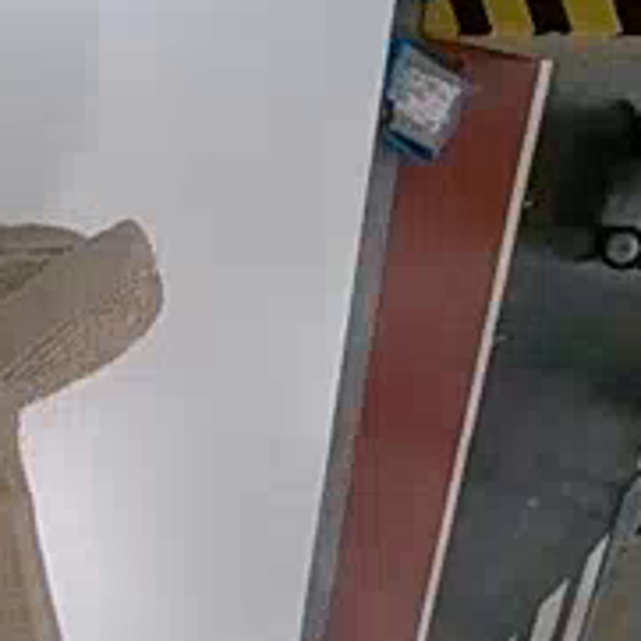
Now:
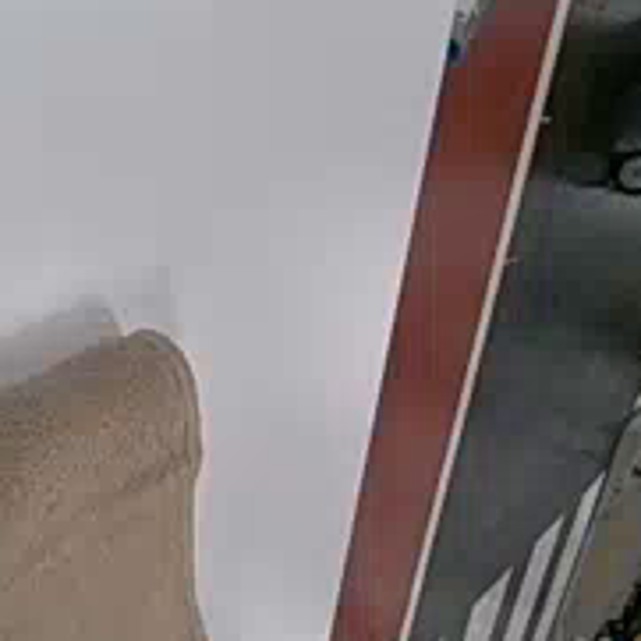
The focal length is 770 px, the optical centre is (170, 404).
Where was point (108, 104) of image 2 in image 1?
[18, 425]
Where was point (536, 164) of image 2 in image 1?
[522, 238]
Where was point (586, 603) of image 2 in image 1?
out of view
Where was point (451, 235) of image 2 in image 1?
[437, 318]
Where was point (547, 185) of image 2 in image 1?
[536, 262]
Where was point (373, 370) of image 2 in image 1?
[302, 555]
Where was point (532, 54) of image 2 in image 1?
[511, 145]
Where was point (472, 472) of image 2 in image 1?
[470, 542]
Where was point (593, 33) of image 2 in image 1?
[572, 115]
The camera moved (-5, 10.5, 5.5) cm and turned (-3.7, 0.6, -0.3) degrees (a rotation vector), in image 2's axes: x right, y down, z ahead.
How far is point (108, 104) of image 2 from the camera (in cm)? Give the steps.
In image 1: (18, 425)
Lens distortion: small
Without the rotation = (18, 425) rotated by (3.7, -0.6, 0.3) degrees = (10, 374)
Parallax in y = 374 - 104 = 270 px
Pixels from centre = 374 - 404 = -30 px
Depth = (focal length * move down - pixels from centre * move ahead) / parallax = (770 * 10.5 - (-30) * 5.5) / 270 = (8085 - (-165)) / 270 = 8250 / 270 = 30.6 cm
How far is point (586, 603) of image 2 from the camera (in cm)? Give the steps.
In image 1: out of view, so can't triangulate
Depth ≈ 685.3 cm
